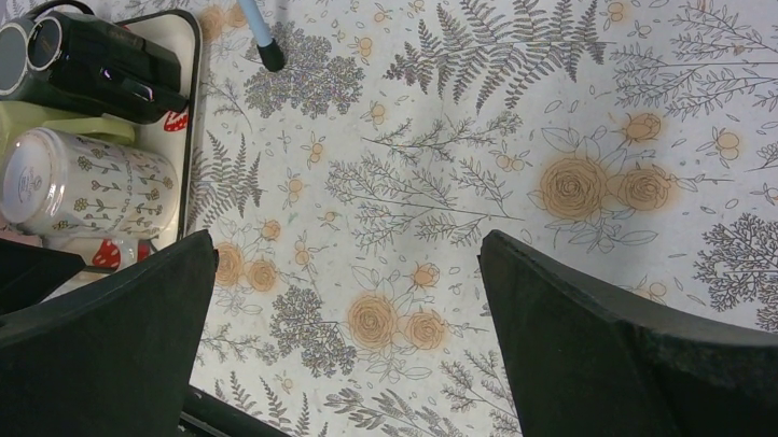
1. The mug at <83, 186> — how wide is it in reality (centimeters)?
Around 8 centimeters across.
